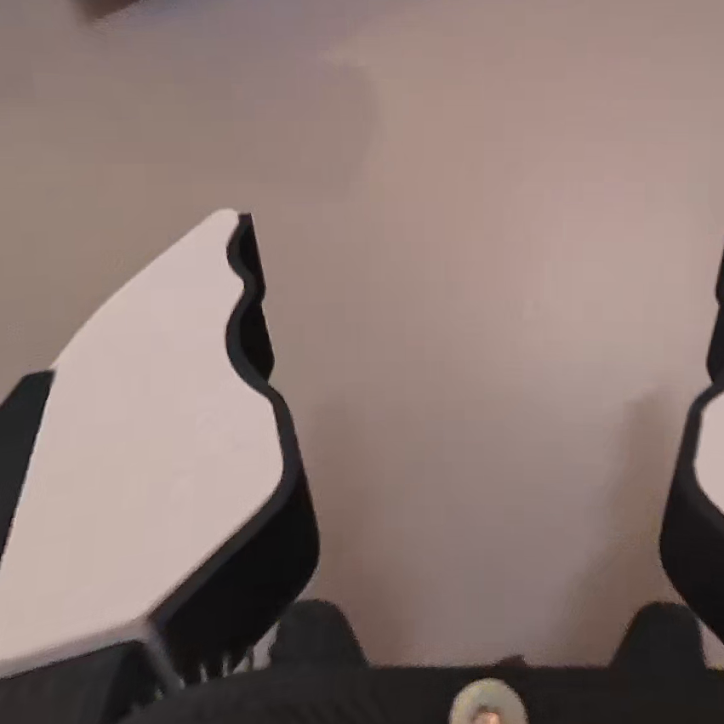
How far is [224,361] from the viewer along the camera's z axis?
0.307 feet

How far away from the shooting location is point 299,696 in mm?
58

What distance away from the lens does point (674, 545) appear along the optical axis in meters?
0.08

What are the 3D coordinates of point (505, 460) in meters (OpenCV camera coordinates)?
(0.049, 0.030, 0.223)

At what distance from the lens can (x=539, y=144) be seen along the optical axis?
0.778ft

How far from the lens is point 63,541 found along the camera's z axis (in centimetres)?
7.7

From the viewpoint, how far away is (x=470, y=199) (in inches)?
9.49

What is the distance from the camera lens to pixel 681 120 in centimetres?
22.4

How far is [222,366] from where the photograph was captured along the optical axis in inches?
3.67

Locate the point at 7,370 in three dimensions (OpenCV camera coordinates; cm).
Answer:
(-12.0, -0.1, 27.6)

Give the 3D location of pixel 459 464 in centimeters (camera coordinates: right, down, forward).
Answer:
(3.5, 3.1, 22.7)

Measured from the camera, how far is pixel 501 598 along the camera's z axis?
0.22 meters
